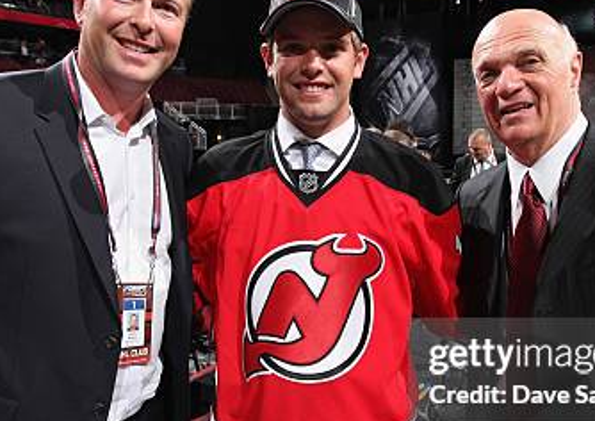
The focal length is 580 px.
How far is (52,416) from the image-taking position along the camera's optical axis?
4.15ft

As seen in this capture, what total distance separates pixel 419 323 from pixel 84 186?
3.42 feet

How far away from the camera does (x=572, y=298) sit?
130 centimetres

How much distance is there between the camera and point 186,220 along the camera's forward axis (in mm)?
1594

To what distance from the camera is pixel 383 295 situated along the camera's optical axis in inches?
55.9

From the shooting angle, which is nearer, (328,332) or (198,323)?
(328,332)

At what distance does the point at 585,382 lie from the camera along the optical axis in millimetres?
1336

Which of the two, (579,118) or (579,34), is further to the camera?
(579,34)

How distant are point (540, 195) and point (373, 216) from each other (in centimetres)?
42

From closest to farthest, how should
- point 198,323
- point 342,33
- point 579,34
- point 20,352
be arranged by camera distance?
point 20,352 → point 342,33 → point 198,323 → point 579,34

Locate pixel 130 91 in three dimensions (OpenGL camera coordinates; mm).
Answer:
(-409, 288, -1454)

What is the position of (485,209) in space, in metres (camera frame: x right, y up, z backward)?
(0.52, 0.00, -1.60)

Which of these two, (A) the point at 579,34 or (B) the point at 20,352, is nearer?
(B) the point at 20,352

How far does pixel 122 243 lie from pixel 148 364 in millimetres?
325

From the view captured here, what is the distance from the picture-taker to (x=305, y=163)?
1480 millimetres

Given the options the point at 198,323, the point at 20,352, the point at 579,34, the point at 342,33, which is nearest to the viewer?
the point at 20,352

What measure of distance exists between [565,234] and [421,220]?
13.6 inches

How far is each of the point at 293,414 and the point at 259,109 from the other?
792 inches

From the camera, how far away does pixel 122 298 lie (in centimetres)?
136

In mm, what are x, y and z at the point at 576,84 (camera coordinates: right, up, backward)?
(688, 307, -1434)

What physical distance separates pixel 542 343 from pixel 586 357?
0.33 feet

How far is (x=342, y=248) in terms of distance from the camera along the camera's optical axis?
1.40m

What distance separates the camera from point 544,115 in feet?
4.63
